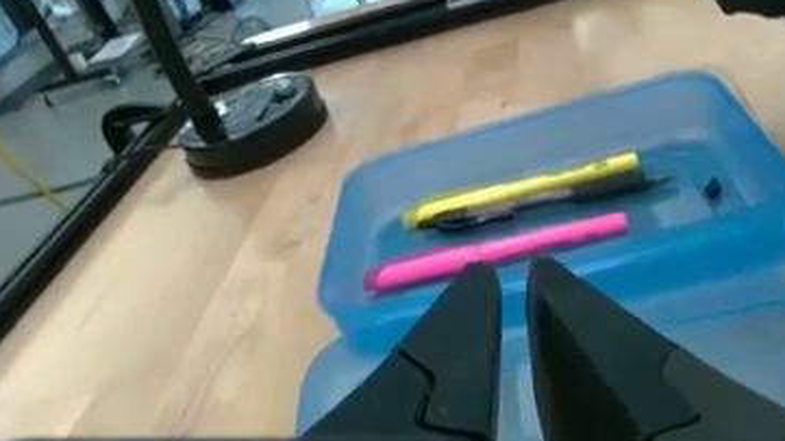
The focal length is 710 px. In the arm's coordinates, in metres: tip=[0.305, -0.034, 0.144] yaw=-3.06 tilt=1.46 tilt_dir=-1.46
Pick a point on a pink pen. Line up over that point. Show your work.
Pink pen: pixel (425, 268)
Going straight down, the gripper lands: below the picture
Error right in the picture ≈ -0.059 m
Error up in the picture ≈ 0.214 m
Picture right, in the arm's axes = (cos(yaw), sin(yaw)) = (cos(-3.06), sin(-3.06)) = (-0.997, -0.082)
Picture up, in the arm's axes = (-sin(yaw), cos(yaw)) = (0.082, -0.997)
Move = error right × picture right + error up × picture up = -0.059 × (-0.997, -0.082) + 0.214 × (0.082, -0.997) = (0.076, -0.209) m
Goal = tip + move = (0.305, -0.034) + (0.076, -0.209) = (0.381, -0.243) m
Length of the move = √(0.076² + (-0.209)²) = 0.222 m
Lined up already (within 0.02 m)? 0.222 ≥ 0.02, so no
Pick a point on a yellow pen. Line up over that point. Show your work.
Yellow pen: pixel (499, 194)
Going straight down, the gripper lands: below the picture
Error right in the picture ≈ -0.014 m
Error up in the picture ≈ 0.257 m
Picture right, in the arm's axes = (cos(yaw), sin(yaw)) = (cos(-3.06), sin(-3.06)) = (-0.997, -0.082)
Picture up, in the arm's axes = (-sin(yaw), cos(yaw)) = (0.082, -0.997)
Move = error right × picture right + error up × picture up = -0.014 × (-0.997, -0.082) + 0.257 × (0.082, -0.997) = (0.035, -0.255) m
Goal = tip + move = (0.305, -0.034) + (0.035, -0.255) = (0.340, -0.289) m
Length of the move = √(0.035² + (-0.255)²) = 0.257 m
Lined up already (within 0.02 m)? 0.257 ≥ 0.02, so no
